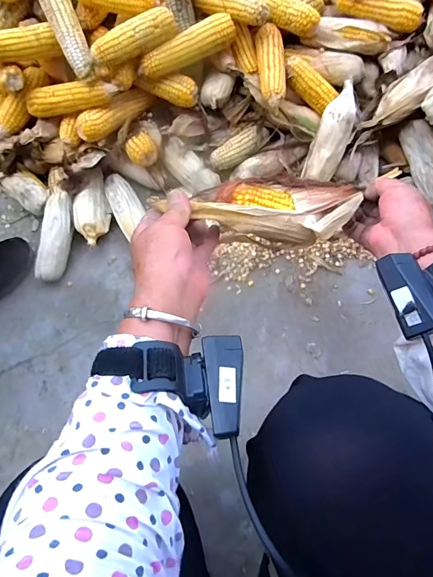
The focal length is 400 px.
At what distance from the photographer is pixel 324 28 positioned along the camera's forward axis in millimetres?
706

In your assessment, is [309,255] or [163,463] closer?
[163,463]

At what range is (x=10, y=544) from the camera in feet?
0.68

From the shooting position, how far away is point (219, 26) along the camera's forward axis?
67.5 cm

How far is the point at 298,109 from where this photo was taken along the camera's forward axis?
744mm

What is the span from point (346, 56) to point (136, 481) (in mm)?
774

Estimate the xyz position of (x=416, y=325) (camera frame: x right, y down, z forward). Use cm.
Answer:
(16.1, 3.0, 31.8)

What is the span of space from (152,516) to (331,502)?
0.368 ft

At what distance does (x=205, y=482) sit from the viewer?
65.6 centimetres

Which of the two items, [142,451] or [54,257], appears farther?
[54,257]

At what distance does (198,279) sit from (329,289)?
51.0cm

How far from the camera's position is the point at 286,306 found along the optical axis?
767 mm

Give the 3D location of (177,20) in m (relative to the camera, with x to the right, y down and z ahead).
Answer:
(-0.073, -0.501, 0.721)

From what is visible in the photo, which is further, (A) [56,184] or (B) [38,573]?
(A) [56,184]

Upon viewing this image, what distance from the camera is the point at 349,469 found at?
25.7cm

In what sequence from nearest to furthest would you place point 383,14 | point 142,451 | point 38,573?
point 38,573
point 142,451
point 383,14

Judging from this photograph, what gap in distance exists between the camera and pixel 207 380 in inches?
10.97

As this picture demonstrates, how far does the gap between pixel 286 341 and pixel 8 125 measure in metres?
0.67

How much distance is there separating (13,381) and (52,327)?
112 mm

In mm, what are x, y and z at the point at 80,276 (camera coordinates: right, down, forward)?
(-268, -25, 778)

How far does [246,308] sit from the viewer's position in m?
0.76

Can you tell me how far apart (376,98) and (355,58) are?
0.09 m

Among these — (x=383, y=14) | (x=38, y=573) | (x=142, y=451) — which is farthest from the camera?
(x=383, y=14)
